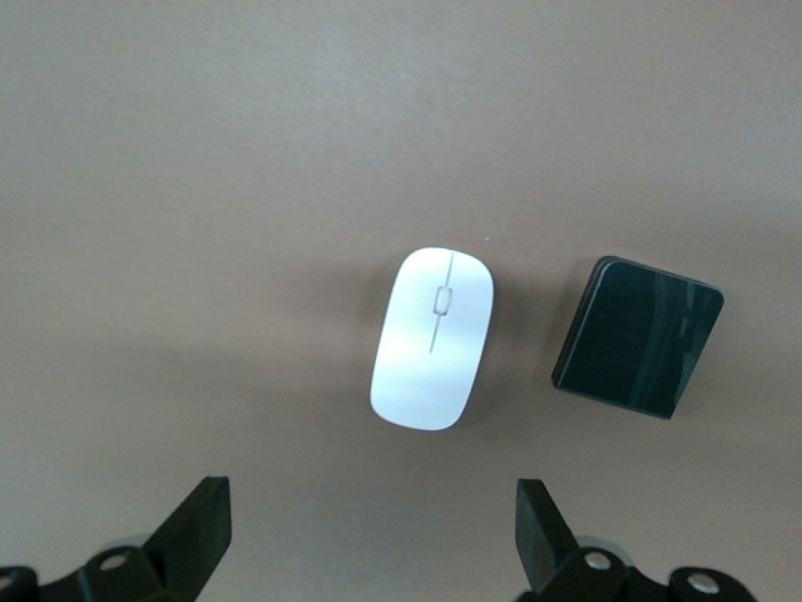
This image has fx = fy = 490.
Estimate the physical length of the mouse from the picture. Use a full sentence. Based on the photo, the length of the mouse is estimated at 4.5 in.
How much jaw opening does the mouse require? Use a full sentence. A gripper closing on the mouse needs an opening of about 2.3 in.
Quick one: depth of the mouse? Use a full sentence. From where the picture was taken, the mouse is about 10.9 in away.
